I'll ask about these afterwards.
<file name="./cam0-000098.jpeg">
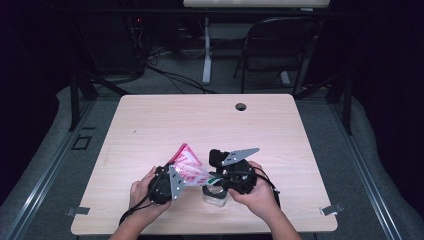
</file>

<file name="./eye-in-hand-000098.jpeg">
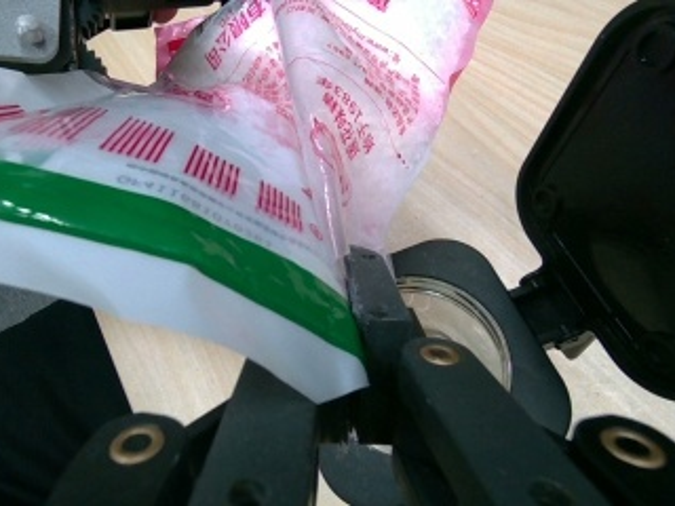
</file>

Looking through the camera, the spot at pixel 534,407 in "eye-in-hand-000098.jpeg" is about 0.132 metres away.
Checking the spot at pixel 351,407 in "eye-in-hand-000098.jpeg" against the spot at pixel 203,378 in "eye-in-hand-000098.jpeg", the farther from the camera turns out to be the spot at pixel 203,378 in "eye-in-hand-000098.jpeg".
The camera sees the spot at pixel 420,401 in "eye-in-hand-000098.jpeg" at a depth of 0.064 metres.
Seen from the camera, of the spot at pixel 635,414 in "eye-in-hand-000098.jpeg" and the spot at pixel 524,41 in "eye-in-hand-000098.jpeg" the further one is the spot at pixel 524,41 in "eye-in-hand-000098.jpeg".
